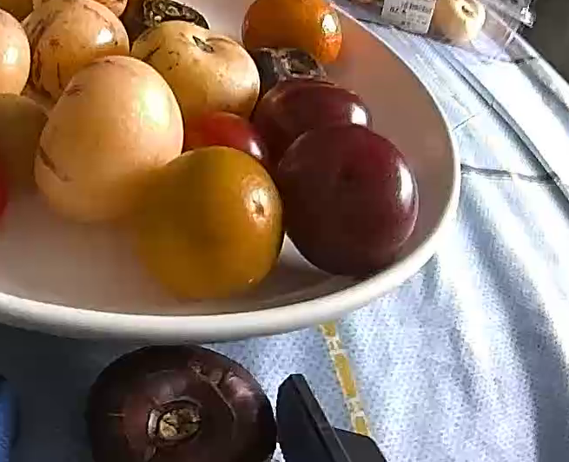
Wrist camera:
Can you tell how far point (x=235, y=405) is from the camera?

113 millimeters

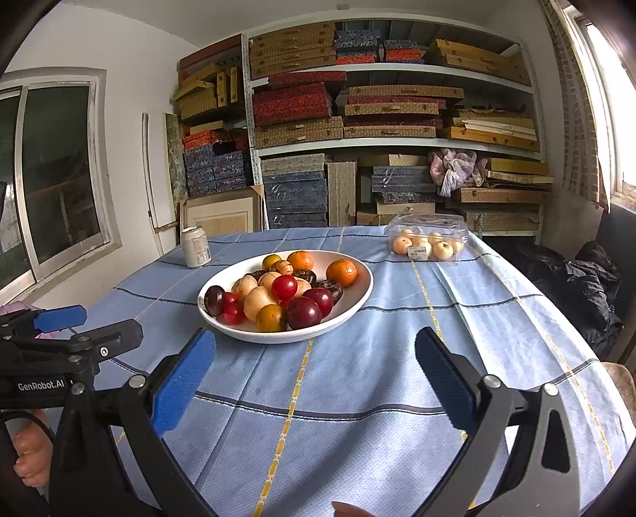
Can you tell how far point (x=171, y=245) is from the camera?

1534 millimeters

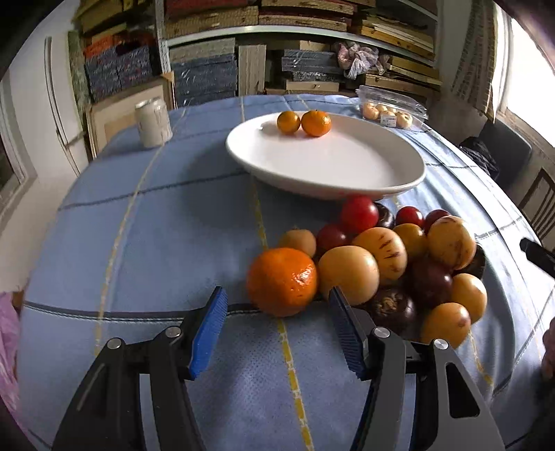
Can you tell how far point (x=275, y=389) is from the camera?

108 millimeters

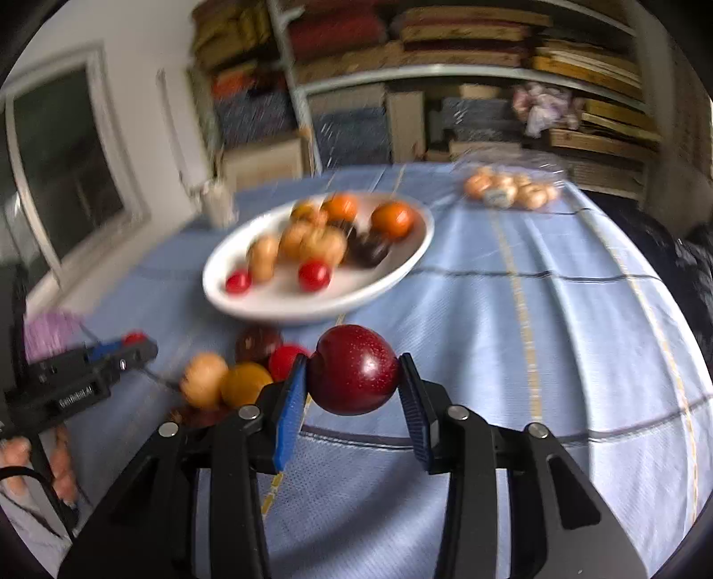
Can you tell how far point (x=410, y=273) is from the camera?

260 millimeters

